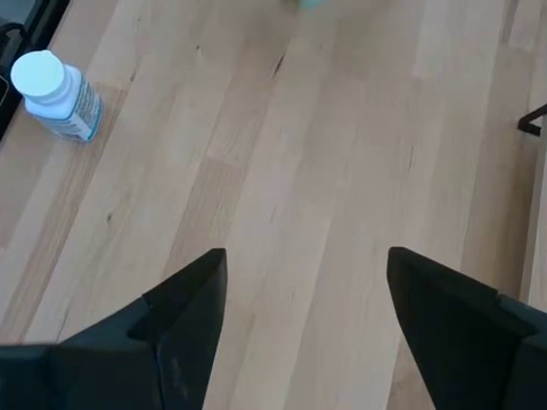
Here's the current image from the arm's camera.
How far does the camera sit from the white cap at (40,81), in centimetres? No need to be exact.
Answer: 29 centimetres
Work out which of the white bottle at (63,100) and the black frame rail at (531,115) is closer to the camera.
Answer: The white bottle
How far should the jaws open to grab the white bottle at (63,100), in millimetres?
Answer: 53 millimetres
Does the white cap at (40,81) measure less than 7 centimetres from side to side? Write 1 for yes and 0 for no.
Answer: 1
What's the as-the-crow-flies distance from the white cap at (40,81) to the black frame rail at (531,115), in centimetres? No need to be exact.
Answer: 47 centimetres
